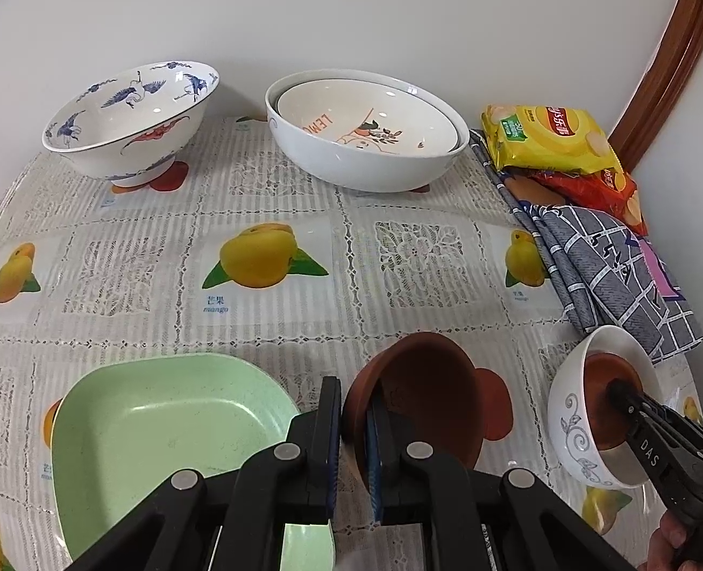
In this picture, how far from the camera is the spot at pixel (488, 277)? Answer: about 10.8 inches
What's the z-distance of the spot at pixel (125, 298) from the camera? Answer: about 7.8 inches
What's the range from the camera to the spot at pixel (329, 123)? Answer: about 13.4 inches
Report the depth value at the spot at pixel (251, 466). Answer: about 2.6 inches
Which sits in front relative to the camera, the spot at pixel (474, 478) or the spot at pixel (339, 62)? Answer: the spot at pixel (474, 478)
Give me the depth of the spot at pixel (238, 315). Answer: about 8.3 inches
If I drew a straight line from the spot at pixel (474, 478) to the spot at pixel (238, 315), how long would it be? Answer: about 7.1 inches
